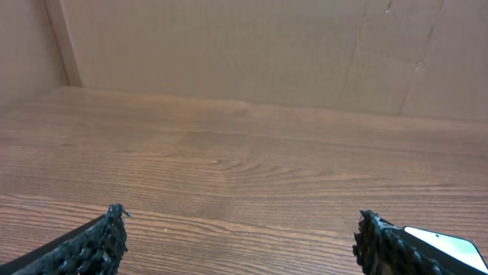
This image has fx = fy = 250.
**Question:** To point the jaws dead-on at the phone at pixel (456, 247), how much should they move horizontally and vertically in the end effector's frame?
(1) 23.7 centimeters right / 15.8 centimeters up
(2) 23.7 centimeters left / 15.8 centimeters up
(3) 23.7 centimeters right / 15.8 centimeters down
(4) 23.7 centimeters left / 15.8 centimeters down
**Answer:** (3) 23.7 centimeters right / 15.8 centimeters down

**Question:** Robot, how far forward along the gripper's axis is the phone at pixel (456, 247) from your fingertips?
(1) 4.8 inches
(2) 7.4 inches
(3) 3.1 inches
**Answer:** (1) 4.8 inches

